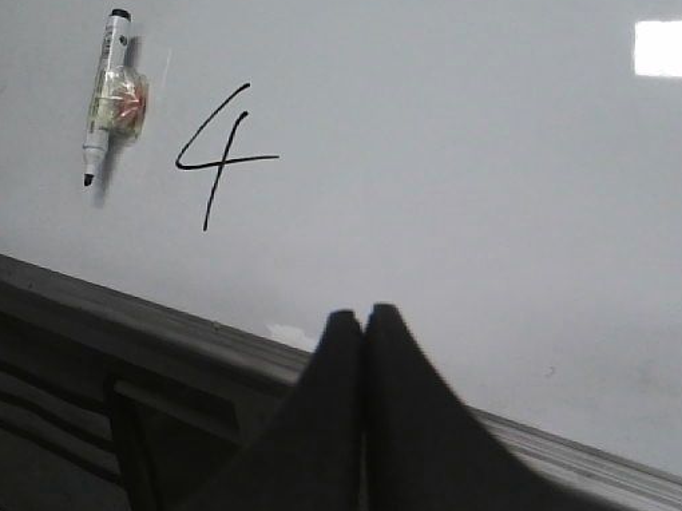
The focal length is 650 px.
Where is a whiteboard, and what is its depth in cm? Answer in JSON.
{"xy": [569, 220], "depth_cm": 29.8}
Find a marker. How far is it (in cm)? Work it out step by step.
Position in the image: (114, 46)
Edges: (87, 185), (121, 9)
Span in the image = sqrt((121 - 87)^2 + (185 - 9)^2) = 179 px
Actual span: about 13.0 cm
Depth = focal length * actual span / span in the image = 650 * 13.0 / 179 = 47.2 cm
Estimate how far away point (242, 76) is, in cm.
42.5
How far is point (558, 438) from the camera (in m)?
0.28
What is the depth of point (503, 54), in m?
0.34
